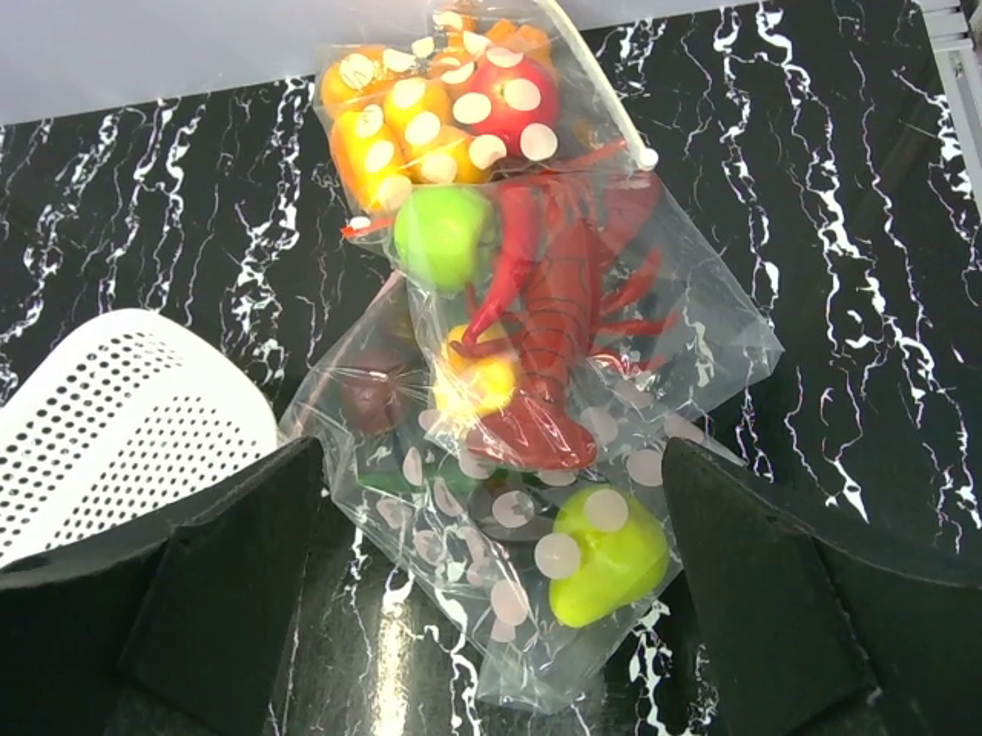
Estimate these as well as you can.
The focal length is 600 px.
In this photo, is the green apple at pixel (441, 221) on the left or the right side of the gripper?
1: right
2: left
=> 2
is the robot's hand on the left or right of the red lobster in this shot?
1: right
2: left
=> 2
I need the image direction: is the red lobster up or down from the green apple in this shot?
1: up
2: down
=> 2
